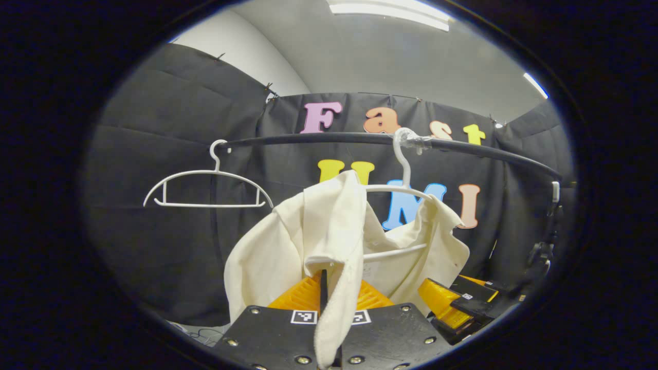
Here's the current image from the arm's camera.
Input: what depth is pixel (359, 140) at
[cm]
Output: 24.1 cm
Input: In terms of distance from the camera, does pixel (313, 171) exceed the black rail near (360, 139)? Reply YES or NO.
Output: YES
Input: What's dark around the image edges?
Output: A black fisheye lens border
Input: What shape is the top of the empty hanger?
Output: It is a curved hook.
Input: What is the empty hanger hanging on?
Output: The dark rail
